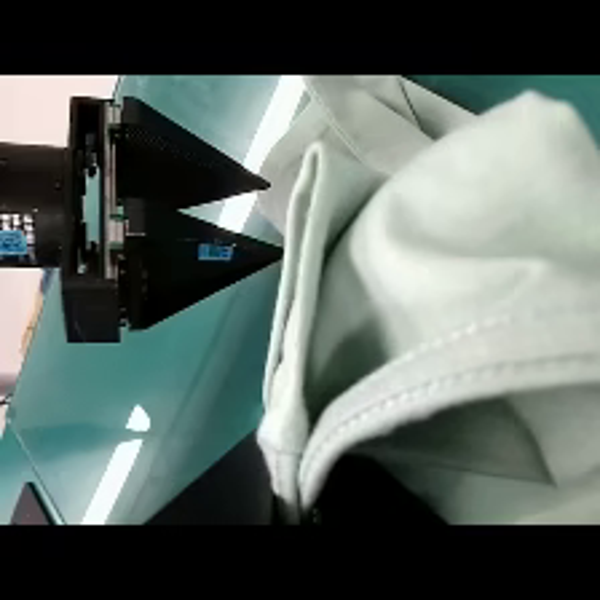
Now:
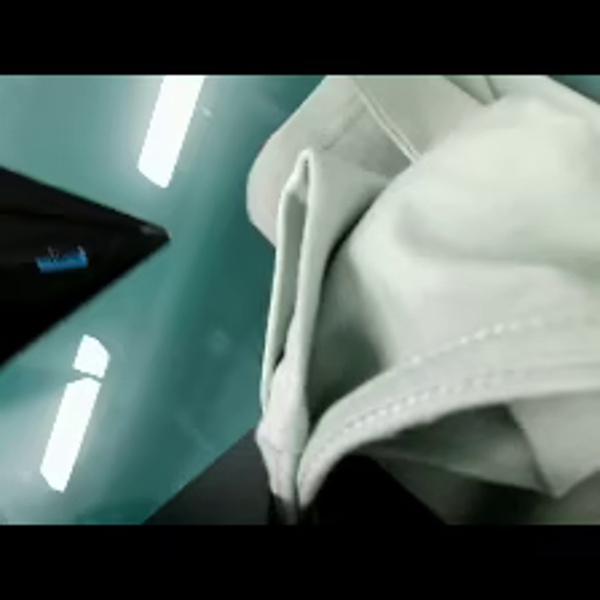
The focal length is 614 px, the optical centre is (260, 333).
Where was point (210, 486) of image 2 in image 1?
on the gripper
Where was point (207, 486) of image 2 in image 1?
on the gripper
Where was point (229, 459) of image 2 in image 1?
on the gripper
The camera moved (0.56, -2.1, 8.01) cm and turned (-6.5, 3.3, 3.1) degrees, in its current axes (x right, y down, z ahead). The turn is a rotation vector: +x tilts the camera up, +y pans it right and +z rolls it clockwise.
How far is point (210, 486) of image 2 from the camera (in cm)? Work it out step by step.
Match in image 1: it moves with the camera, so can't triangulate
Depth: about 14.4 cm
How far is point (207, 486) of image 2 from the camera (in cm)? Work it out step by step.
Match in image 1: it moves with the camera, so can't triangulate
Depth: about 14.4 cm
